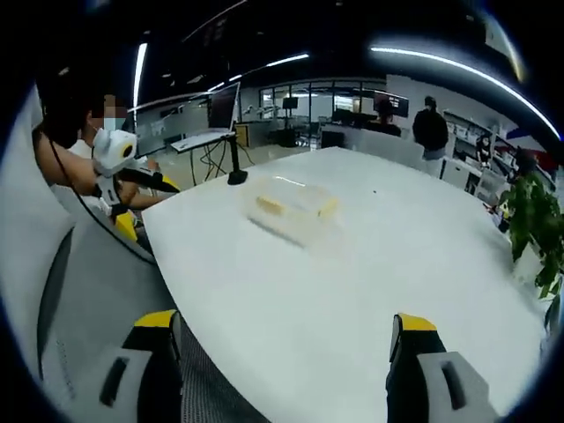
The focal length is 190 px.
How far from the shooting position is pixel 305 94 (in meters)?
4.341

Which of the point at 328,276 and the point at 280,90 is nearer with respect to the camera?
the point at 328,276

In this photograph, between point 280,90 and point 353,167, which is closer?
point 353,167

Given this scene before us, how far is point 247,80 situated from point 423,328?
6790 mm

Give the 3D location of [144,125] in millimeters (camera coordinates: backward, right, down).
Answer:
(-3666, -3971, -2862)

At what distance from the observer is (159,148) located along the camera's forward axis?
14.019 feet

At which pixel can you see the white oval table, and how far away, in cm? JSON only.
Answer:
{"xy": [370, 291], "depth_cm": 24.8}

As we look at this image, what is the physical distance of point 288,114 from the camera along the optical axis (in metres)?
4.752

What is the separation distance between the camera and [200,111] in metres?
4.567

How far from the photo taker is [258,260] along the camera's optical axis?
31.4 cm

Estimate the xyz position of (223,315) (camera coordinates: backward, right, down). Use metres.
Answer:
(-0.224, -0.082, 0.124)

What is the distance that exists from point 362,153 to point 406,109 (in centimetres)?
213.3

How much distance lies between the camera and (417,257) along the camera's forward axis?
29.5cm

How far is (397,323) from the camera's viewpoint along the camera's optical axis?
85mm

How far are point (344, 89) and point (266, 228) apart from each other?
519.4cm

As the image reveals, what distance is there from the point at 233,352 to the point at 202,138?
2.817ft

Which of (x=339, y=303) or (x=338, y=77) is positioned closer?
(x=339, y=303)

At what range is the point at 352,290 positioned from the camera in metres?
0.253
